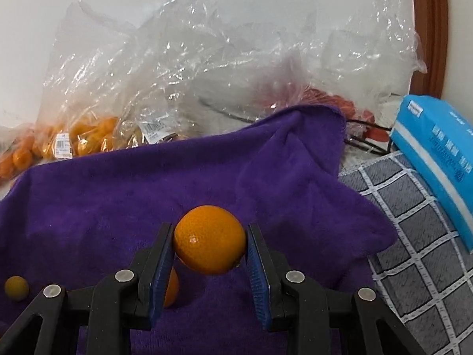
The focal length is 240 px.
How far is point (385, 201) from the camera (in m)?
0.169
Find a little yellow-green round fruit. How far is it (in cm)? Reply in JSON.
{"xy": [17, 289], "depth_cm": 14.0}
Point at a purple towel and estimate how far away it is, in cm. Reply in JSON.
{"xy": [72, 223], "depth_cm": 21.8}
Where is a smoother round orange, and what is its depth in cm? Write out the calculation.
Position in the image: (210, 242)
Edge pixels: (180, 220), (238, 260)
Apparent size = sqrt((238 - 180)^2 + (260 - 220)^2) = 70 px
Real size ≈ 3.2 cm
Distance from the camera = focal length * real size / apparent size = 240 * 3.2 / 70 = 11.0 cm
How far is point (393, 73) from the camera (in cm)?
25.6
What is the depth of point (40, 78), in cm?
34.1
